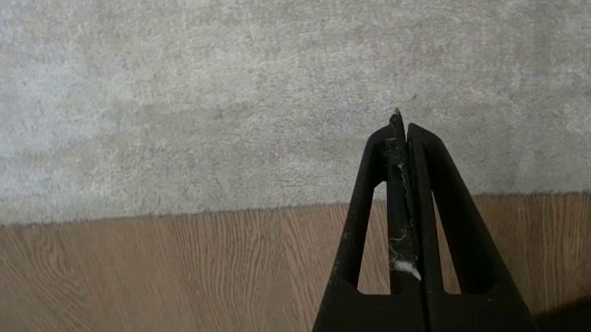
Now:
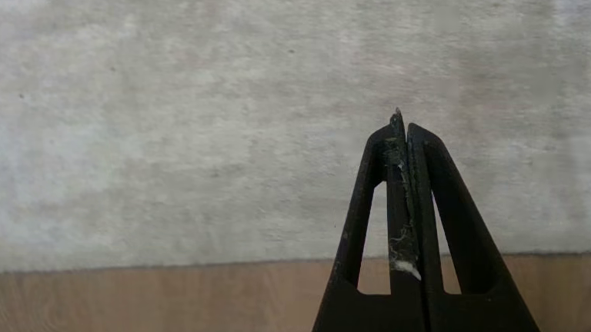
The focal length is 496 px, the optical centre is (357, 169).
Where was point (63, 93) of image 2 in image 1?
[28, 25]
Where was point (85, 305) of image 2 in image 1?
[92, 255]
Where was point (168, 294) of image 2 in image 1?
[180, 243]
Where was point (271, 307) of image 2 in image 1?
[292, 253]
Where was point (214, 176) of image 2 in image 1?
[218, 117]
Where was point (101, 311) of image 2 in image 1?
[110, 261]
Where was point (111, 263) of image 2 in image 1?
[114, 213]
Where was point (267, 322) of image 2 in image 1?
[288, 268]
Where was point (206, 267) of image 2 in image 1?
[218, 214]
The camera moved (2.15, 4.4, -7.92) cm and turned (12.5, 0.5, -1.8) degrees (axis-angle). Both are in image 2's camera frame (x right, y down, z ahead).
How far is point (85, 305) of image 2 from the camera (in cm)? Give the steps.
In image 1: (92, 255)
Lens distortion: small
With the camera's turn undone = (92, 255) rotated by (-12.5, -0.5, 1.8) degrees = (65, 364)
Parallax in y = 364 - 305 = 59 px
Pixels from centre = 364 - 169 = 195 px
Depth = (focal length * move down - pixels from centre * move ahead) / parallax = (496 * 4.4 - 195 * (-7.92)) / 59 = (2182.4 - (-1544.4)) / 59 = 3726.8 / 59 = 63.2 cm
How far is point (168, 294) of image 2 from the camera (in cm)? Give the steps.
In image 1: (180, 243)
Lens distortion: small
With the camera's turn undone = (180, 243) rotated by (-12.5, -0.5, 1.8) degrees = (160, 353)
Parallax in y = 353 - 294 = 59 px
Pixels from centre = 353 - 169 = 184 px
Depth = (focal length * move down - pixels from centre * move ahead) / parallax = (496 * 4.4 - 184 * (-7.92)) / 59 = (2182.4 - (-1457.28)) / 59 = 3639.68 / 59 = 61.7 cm
